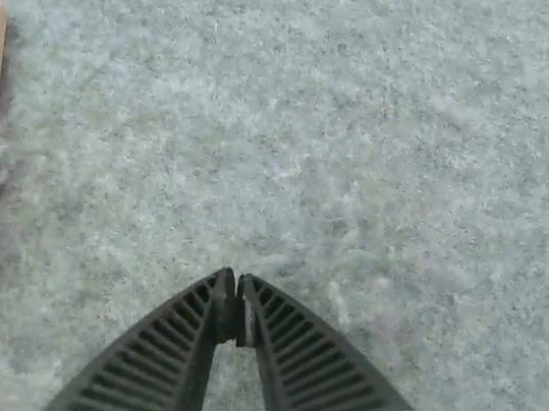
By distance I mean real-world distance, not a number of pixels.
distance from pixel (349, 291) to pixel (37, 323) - 11.4 cm
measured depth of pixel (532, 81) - 25.4 cm
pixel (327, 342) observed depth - 10.2 cm
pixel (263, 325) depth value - 11.0 cm
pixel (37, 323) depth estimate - 15.2 cm
